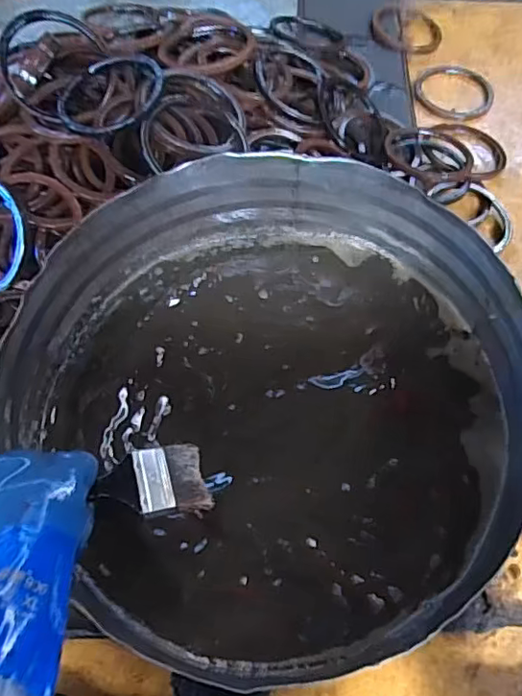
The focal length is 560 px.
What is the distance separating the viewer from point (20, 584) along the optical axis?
1.324 ft

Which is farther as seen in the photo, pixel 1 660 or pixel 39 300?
pixel 39 300

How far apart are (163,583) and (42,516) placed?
18.9 centimetres

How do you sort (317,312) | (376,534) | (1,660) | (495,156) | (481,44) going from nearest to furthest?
(1,660), (376,534), (317,312), (495,156), (481,44)

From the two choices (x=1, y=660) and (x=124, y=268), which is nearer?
(x=1, y=660)

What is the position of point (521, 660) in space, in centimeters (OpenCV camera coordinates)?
(37.0, 44.3, 76.8)

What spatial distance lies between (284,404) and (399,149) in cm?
76.1

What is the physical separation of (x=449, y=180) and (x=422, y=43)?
57.0 centimetres

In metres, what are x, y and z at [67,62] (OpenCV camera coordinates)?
(-0.401, -0.593, 1.204)

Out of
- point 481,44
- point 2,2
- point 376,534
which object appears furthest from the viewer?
point 2,2

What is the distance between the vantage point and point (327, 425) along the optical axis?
67.0 centimetres

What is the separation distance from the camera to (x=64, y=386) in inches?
28.09

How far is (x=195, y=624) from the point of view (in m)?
0.561

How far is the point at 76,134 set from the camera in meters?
1.062

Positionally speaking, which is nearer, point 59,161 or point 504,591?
point 504,591

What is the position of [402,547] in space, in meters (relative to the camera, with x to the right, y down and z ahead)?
(0.154, 0.217, 0.597)

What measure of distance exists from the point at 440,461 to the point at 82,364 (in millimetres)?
459

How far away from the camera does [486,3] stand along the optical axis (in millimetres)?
1575

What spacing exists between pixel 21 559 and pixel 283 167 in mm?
535

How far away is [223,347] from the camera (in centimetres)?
73.8

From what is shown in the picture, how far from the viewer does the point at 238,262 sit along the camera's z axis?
0.791 meters

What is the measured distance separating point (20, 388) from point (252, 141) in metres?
0.652

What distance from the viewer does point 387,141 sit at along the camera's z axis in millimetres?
1193
